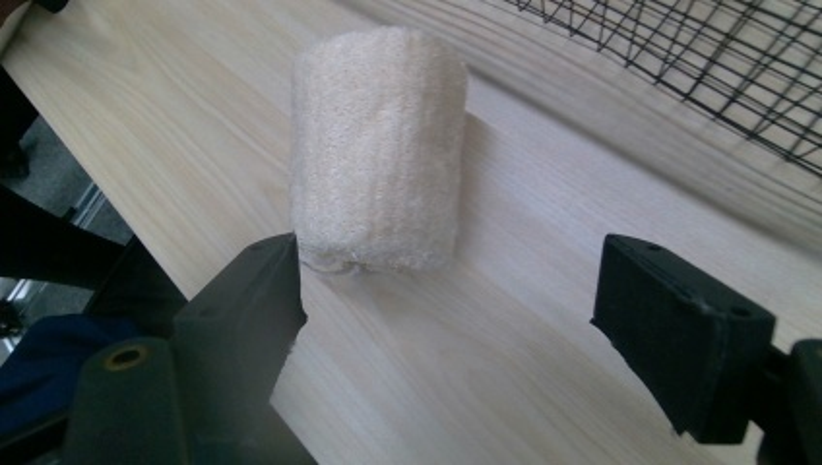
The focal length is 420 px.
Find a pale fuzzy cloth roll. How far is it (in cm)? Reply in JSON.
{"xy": [380, 80], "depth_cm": 13.5}
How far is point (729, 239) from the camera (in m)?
0.149
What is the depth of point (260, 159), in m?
0.223
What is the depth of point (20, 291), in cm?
117.3
